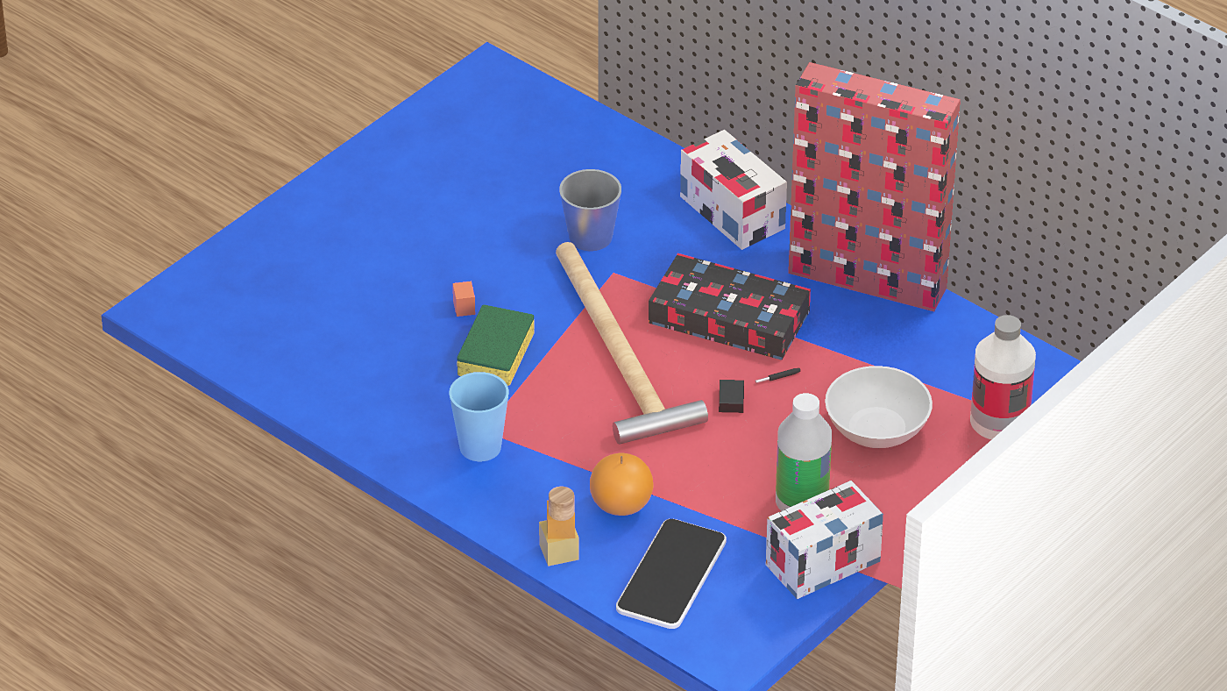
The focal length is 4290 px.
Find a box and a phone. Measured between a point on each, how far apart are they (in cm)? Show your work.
Box: at (733, 189), depth: about 523.7 cm
Phone: at (670, 573), depth: about 484.5 cm
Offset across the image: about 45.5 cm
Depth offset = 523.7 - 484.5 = 39.2 cm
Straight-line distance = sqrt(offset across the image^2 + depth offset^2) = sqrt(45.5^2 + 39.2^2) = 60.1 cm
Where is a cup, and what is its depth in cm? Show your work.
Location: (590, 208)
Opposite edges: (590, 169), (590, 250)
Size in the image = 250 - 169 = 81 px
Real size: about 10.0 cm
Depth = focal length * real size / size in the image = 4290 * 10.0 / 81 = 529.6 cm
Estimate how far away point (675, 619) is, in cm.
479.2
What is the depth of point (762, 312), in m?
5.128
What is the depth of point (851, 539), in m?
4.815
